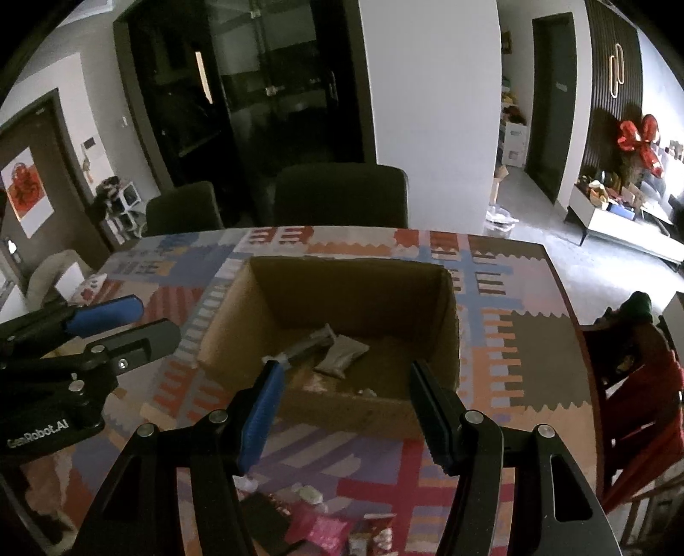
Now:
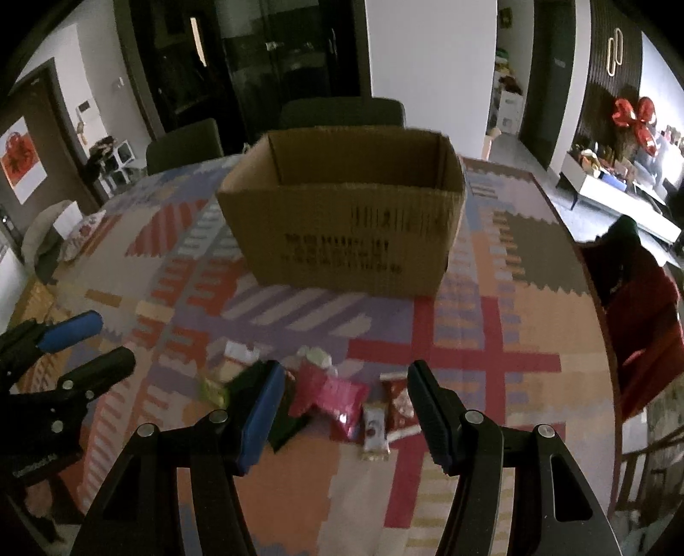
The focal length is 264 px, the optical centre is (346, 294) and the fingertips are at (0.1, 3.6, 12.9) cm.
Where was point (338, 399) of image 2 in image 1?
[326, 534]
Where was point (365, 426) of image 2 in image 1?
[348, 552]
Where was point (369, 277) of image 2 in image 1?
[360, 417]
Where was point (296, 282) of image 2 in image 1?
[289, 419]
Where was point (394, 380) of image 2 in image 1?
[376, 519]
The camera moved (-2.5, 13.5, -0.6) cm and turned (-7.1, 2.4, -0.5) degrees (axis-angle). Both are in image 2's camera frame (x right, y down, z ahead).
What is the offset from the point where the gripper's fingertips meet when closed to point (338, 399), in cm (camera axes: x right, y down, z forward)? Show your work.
In image 1: (326, 534)
Lens distortion: too large to triangulate
Estimated depth: about 22.8 cm
Right of the camera: about -0.7 cm
Down from the camera: about 9.6 cm
From the fingertips = (right, down, depth) - fingertips = (-0.7, 9.6, 22.8) - (0.1, 3.6, 12.9) = (-0.8, 6.0, 9.9) cm
Between the fingers? no
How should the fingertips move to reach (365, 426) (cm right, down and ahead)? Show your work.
In image 1: (348, 552)
Lens distortion: too large to triangulate
Estimated depth: about 23.0 cm
Right of the camera: about 1.8 cm
Down from the camera: about 12.7 cm
From the fingertips = (right, down, depth) - fingertips = (1.8, 12.7, 23.0) - (0.1, 3.6, 12.9) = (1.7, 9.1, 10.1) cm
Between the fingers? no
